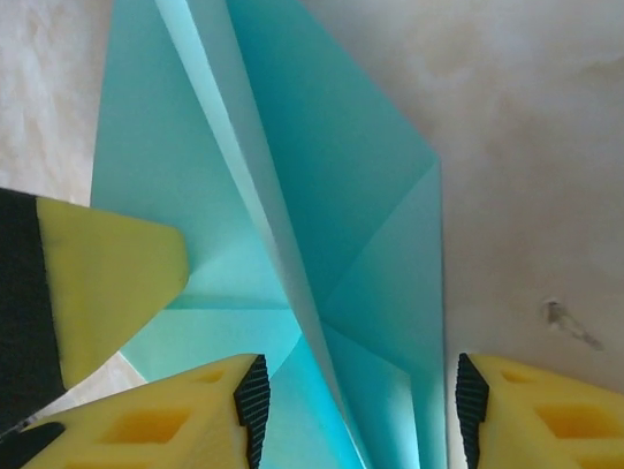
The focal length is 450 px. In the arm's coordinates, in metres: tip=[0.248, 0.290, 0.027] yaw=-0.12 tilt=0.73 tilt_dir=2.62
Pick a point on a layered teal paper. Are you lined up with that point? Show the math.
Layered teal paper: pixel (257, 84)
Spot straight below the gripper: (406, 346)
Error right in the picture ≈ -0.044 m
Error up in the picture ≈ 0.060 m
Picture right, in the arm's axes = (cos(yaw), sin(yaw)) = (cos(-0.12), sin(-0.12)) = (0.993, -0.120)
Picture up, in the arm's axes = (-sin(yaw), cos(yaw)) = (0.120, 0.993)
Move = error right × picture right + error up × picture up = -0.044 × (0.993, -0.120) + 0.060 × (0.120, 0.993) = (-0.036, 0.065) m
Goal = tip + move = (0.248, 0.290) + (-0.036, 0.065) = (0.212, 0.355) m
Length of the move = √((-0.036)² + 0.065²) = 0.074 m
Lined up (within 0.02 m)? 0.074 ≥ 0.02, so no
